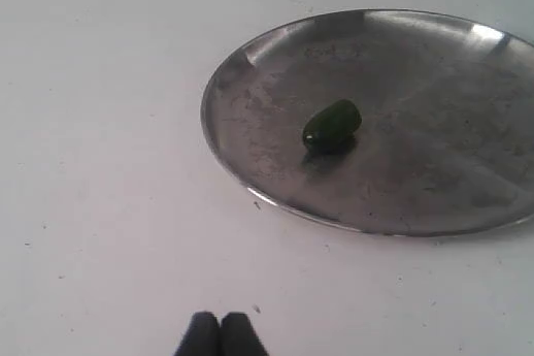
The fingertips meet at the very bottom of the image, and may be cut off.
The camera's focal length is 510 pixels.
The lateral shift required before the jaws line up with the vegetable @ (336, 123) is 7.6 cm to the right.
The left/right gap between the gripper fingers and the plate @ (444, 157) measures 14.2 cm to the right.
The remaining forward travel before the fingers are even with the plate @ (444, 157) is 20.8 cm.
